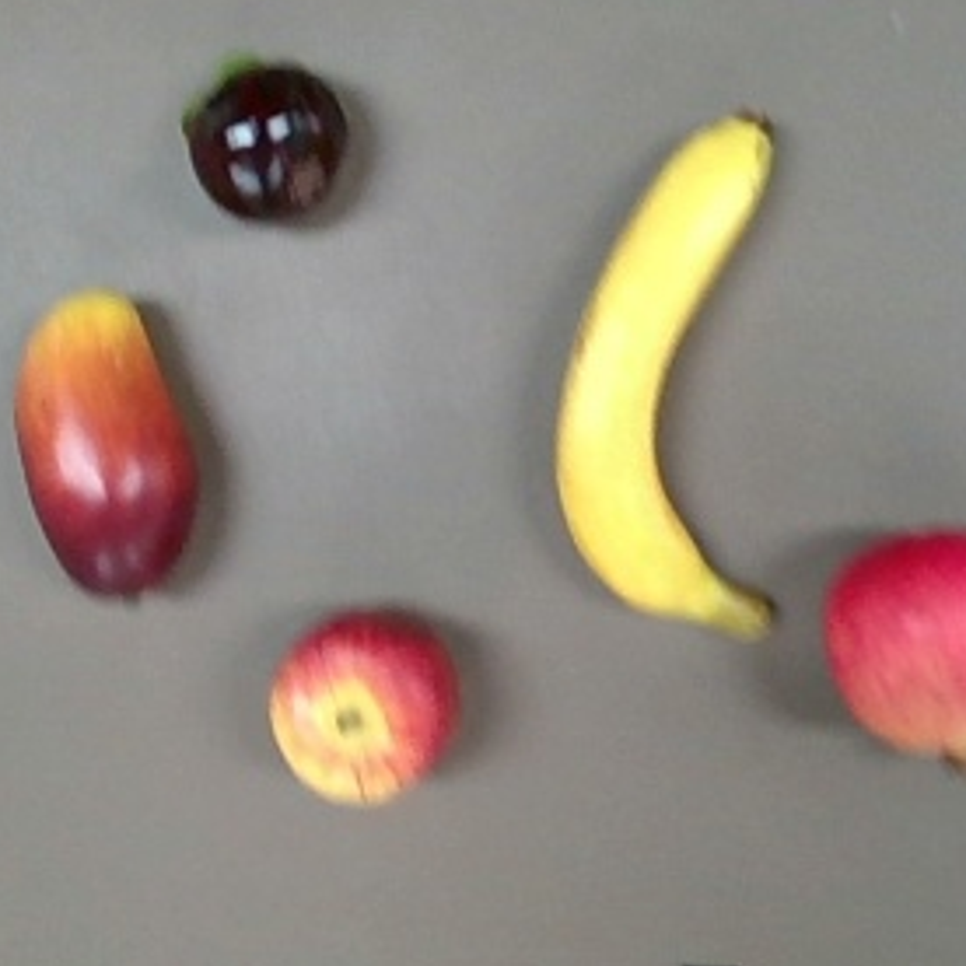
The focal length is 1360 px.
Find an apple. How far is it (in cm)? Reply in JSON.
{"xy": [365, 712], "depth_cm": 50.0}
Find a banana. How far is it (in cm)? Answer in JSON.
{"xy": [649, 376], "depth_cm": 49.7}
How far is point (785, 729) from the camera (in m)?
0.53
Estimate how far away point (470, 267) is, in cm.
53.7
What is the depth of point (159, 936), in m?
0.60
